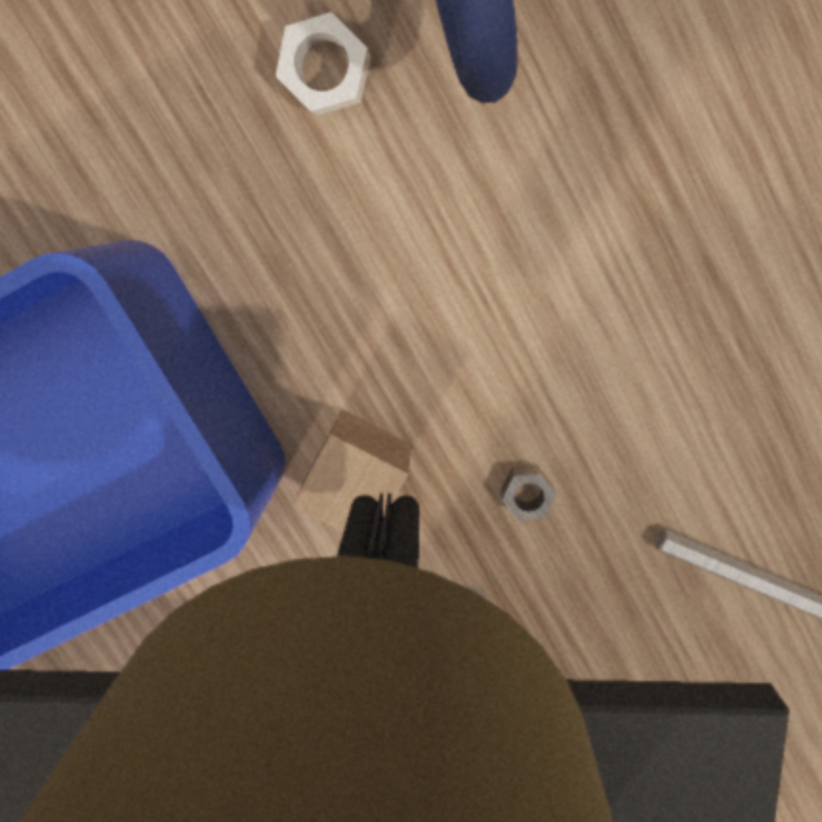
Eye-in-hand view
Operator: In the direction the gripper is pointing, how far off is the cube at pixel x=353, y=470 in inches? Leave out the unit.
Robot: 1.0
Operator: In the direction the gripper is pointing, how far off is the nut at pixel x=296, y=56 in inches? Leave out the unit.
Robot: 1.4
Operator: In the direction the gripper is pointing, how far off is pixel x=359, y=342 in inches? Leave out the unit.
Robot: 1.8
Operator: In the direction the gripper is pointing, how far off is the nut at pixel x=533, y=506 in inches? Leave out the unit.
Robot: 1.7
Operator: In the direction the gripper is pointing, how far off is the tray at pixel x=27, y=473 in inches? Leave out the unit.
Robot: 1.7
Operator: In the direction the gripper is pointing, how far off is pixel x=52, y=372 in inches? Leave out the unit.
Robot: 1.7
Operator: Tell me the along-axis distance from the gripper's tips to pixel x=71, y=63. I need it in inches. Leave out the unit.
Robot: 1.7
